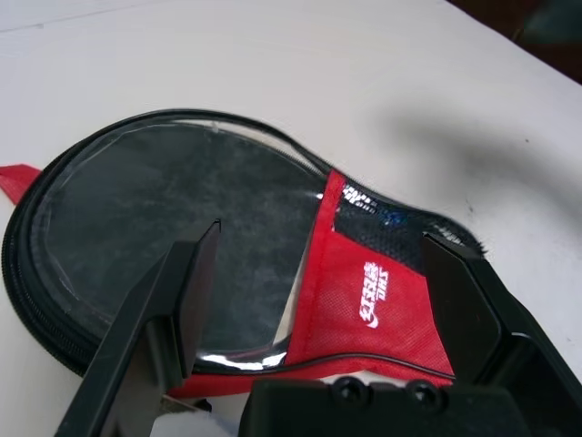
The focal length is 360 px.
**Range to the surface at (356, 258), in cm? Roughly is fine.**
About 19 centimetres from the camera.

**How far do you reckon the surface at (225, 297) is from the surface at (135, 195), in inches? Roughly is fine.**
About 3 inches, straight-line.

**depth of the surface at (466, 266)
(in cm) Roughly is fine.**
It's roughly 10 centimetres from the lens.

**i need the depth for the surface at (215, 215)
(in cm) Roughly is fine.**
It's about 19 centimetres away.

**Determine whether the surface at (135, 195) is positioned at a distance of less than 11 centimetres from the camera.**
Nope

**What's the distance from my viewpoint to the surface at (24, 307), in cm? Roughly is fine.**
15 centimetres.

